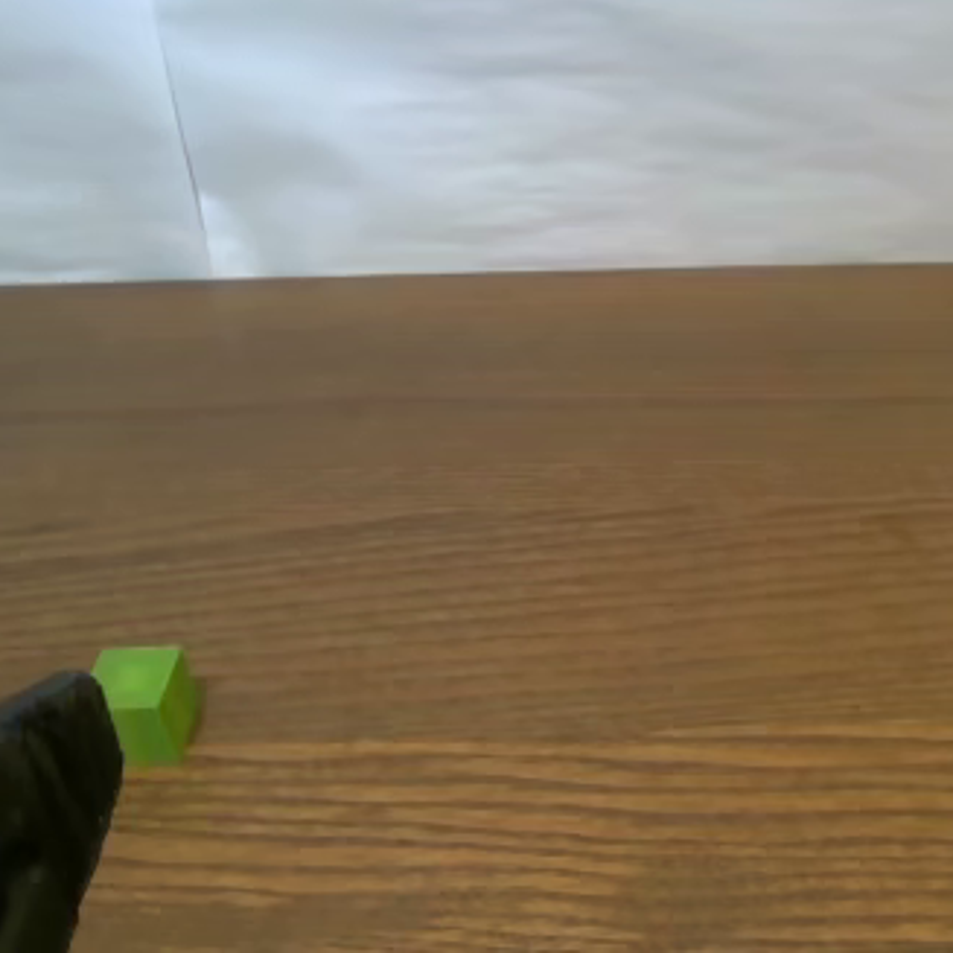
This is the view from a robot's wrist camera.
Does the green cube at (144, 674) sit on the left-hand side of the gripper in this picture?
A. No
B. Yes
B. Yes

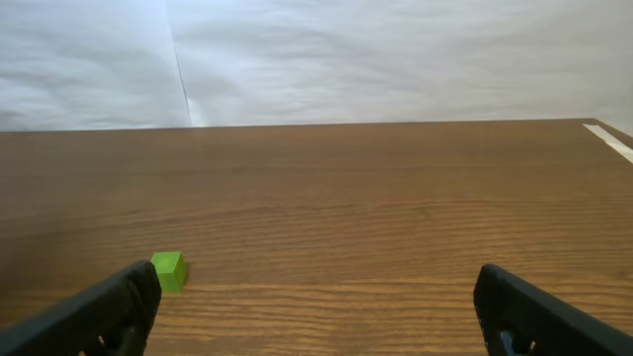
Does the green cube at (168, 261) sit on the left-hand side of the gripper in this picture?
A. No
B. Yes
B. Yes

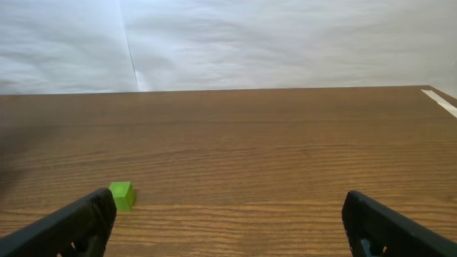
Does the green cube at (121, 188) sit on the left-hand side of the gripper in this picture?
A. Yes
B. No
A. Yes

